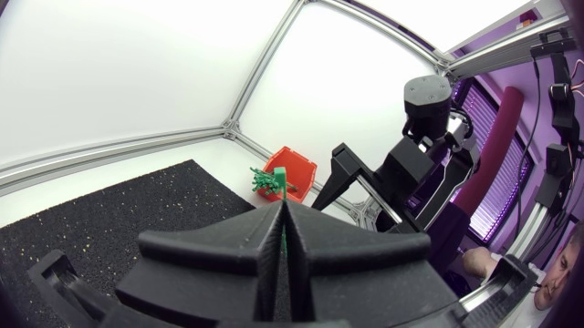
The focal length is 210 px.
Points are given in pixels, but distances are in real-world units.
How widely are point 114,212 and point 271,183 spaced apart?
0.361 meters

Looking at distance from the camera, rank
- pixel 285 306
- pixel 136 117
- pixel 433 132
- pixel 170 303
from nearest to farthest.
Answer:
pixel 170 303 < pixel 433 132 < pixel 285 306 < pixel 136 117

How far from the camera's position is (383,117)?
0.767m

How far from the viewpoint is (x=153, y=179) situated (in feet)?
1.314

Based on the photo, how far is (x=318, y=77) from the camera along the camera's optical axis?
80.9 centimetres

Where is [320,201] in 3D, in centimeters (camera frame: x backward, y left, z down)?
(-23.5, -4.4, 6.2)

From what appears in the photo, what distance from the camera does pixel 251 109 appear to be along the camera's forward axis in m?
0.904

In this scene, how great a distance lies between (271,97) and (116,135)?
2.071ft

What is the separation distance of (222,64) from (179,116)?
0.227 metres

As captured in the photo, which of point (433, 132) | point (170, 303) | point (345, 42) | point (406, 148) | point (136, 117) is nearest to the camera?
point (170, 303)

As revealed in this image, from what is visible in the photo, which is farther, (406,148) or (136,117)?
(136,117)

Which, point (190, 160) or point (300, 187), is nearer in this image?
point (190, 160)

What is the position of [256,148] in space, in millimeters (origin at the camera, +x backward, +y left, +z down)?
(-891, 115, -4)

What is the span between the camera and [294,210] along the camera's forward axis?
8.2 cm

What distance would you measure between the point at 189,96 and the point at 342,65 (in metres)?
0.596

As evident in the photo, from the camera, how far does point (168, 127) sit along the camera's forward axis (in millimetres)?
575

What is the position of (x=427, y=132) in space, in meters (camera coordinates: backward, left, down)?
(-0.202, -0.171, -0.019)

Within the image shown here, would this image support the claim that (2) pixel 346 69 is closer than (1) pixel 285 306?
No

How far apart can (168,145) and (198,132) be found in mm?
153

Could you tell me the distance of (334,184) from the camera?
0.767 ft

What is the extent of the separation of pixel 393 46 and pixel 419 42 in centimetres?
11.9

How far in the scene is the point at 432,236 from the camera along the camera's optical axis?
0.841 m

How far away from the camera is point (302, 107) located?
845 millimetres
